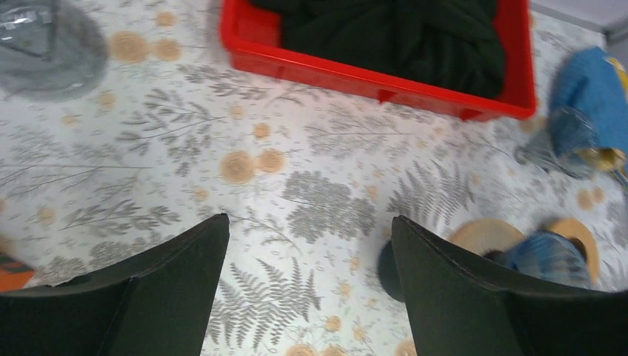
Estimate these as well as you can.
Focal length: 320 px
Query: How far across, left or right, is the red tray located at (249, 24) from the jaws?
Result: Approximately 8.2 cm to the left.
